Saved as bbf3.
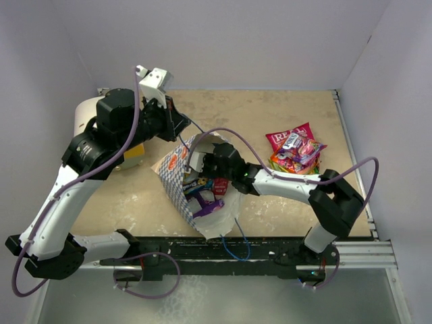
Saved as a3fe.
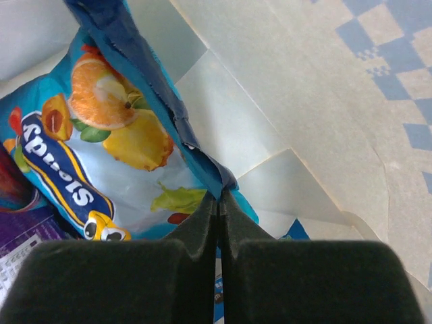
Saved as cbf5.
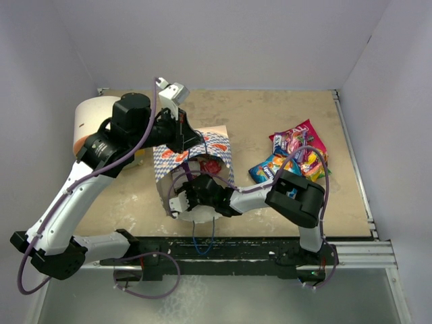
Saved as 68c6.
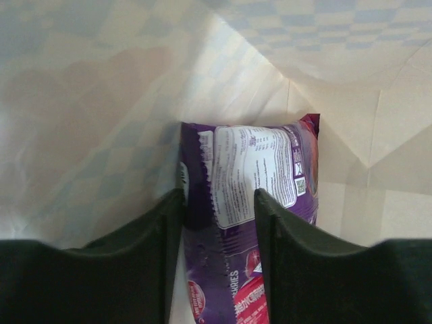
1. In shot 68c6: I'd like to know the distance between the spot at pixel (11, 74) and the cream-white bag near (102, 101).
My estimate is 1.3 inches.
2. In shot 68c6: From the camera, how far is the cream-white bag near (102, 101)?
The cream-white bag near (102, 101) sits about 4.8 inches away.
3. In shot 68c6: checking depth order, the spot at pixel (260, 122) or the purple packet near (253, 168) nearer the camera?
The purple packet near (253, 168), by the look of it.
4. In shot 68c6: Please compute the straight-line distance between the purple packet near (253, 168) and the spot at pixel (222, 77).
Roughly 2.6 inches.
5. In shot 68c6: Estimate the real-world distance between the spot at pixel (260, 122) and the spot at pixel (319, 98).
Around 3.7 inches, point to point.
